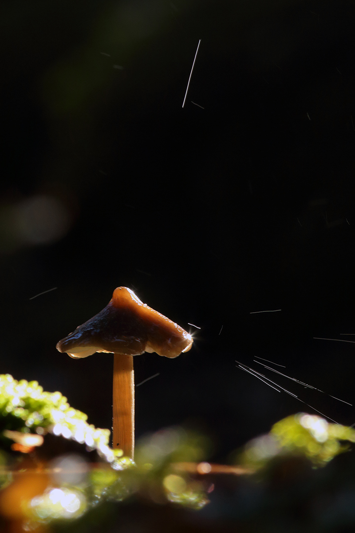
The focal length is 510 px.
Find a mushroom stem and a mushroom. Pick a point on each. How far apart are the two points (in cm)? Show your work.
Mushroom stem: pixel (124, 403), depth ≈ 14.0 cm
Mushroom: pixel (125, 343), depth ≈ 12.9 cm
Difference across the image ≈ 1.8 cm
Depth difference = 14.0 − 12.9 = 1.1 cm
Straight-line distance = √(difference across the image² + depth difference²) = √(1.8² + 1.1²) = 2.1 cm
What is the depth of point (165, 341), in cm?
13.6
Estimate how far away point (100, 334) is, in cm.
13.1
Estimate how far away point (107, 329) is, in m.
0.13
